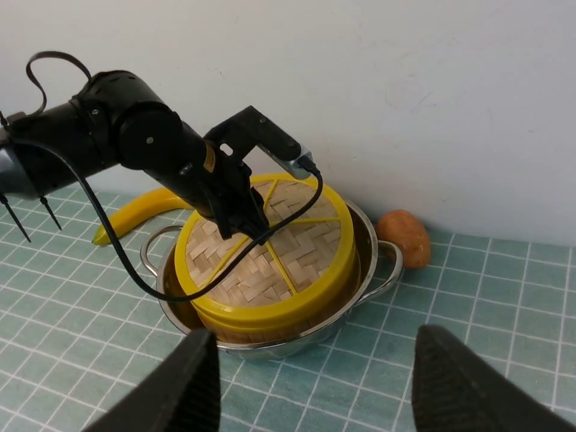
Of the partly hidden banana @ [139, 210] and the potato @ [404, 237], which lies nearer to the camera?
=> The potato.
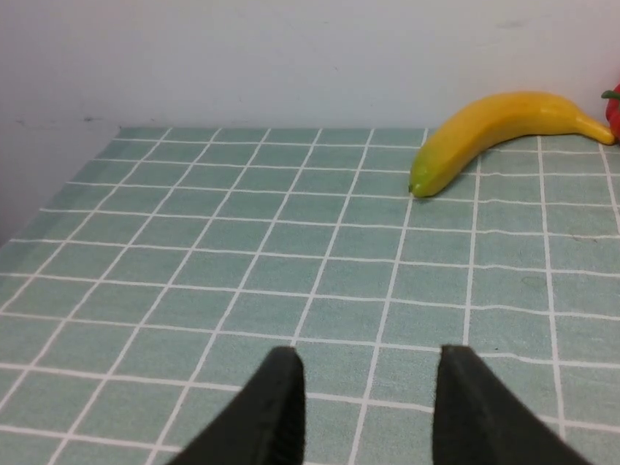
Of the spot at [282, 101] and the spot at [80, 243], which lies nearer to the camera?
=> The spot at [80, 243].
